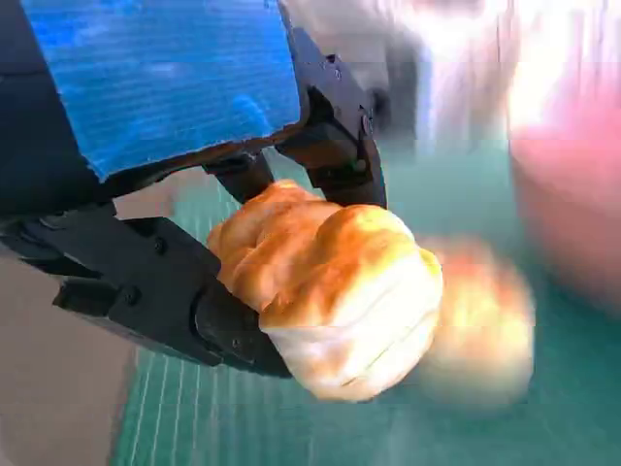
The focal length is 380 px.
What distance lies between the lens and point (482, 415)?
7.12 inches

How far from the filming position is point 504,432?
6.83 inches

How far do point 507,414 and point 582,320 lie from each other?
84 mm

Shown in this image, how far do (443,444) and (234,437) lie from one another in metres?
0.099

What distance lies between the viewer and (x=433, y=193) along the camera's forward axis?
0.362m

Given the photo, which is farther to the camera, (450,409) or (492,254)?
(492,254)

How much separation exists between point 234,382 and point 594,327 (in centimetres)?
20.7

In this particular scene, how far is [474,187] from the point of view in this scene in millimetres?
362

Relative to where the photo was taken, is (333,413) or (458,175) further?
(458,175)

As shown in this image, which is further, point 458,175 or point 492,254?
point 458,175

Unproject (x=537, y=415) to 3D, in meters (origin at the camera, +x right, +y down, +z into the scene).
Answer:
(0.108, 0.085, 0.178)

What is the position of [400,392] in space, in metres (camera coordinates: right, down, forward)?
(0.047, 0.081, 0.195)

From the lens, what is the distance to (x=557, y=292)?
24.0cm

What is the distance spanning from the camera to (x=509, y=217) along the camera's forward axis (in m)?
0.314

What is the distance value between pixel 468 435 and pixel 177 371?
0.520ft

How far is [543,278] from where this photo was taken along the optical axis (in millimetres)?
252

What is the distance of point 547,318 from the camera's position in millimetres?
224

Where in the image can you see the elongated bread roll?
(330, 285)
